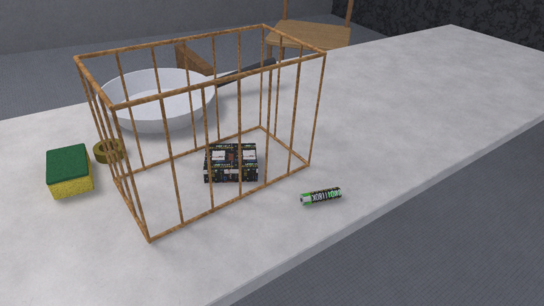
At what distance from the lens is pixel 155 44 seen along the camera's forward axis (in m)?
0.46

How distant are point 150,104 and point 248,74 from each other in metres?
0.41

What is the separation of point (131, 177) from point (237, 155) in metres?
0.21

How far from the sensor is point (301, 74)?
2.980 ft

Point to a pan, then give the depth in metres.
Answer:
(172,104), 0.735 metres

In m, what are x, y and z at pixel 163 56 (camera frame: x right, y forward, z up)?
(-0.879, 2.651, 0.776)

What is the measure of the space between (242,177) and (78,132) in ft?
1.16

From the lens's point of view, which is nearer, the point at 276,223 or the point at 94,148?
the point at 276,223

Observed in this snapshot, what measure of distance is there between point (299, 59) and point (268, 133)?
4.38 inches

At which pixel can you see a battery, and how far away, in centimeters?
[320,195], 51.0 centimeters

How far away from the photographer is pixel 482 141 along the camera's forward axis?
68.6cm

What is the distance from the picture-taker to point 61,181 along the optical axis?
48.3cm

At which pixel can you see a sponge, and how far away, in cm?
(68, 171), 49.5 cm

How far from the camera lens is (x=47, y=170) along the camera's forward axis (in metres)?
0.49

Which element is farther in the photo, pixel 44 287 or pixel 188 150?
pixel 188 150

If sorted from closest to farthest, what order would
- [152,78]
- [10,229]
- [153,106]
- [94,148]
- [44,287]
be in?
1. [44,287]
2. [10,229]
3. [94,148]
4. [153,106]
5. [152,78]

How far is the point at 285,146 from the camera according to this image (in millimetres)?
626

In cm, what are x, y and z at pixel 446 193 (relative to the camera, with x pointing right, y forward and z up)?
(80.6, 151.8, -18.9)

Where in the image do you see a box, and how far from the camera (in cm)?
[229, 163], 54.4 cm

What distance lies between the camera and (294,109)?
486 mm

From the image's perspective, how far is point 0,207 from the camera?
480mm
